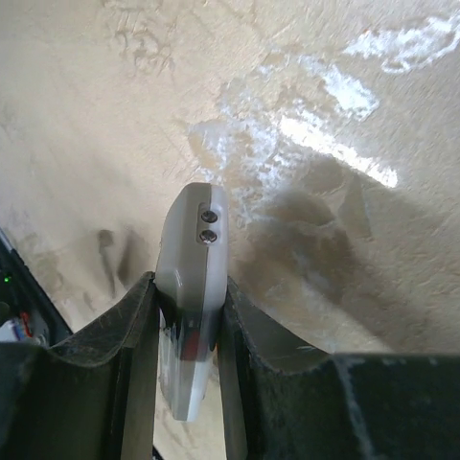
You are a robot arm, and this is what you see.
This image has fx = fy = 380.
Question: how far away is the remote from the camera in this shot
Answer: 4.2 in

Question: Can you estimate how long the remote is?
Answer: 3.6 in

Question: Hey, how wide's the remote?
Answer: 0.8 in

